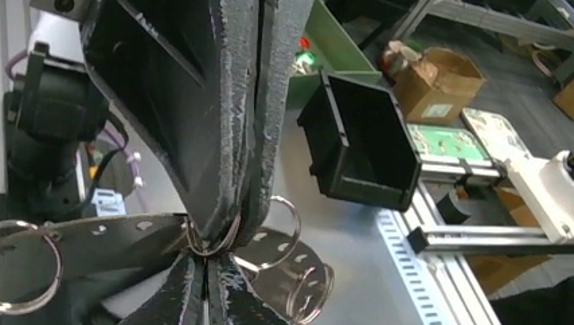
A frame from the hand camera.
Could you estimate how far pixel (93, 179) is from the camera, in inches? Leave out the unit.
23.0

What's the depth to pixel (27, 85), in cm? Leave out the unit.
47.6

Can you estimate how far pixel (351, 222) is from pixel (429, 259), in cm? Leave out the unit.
11.4

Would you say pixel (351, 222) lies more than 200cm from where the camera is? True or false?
false

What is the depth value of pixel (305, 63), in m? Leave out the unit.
0.918

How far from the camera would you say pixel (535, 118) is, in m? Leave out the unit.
3.407

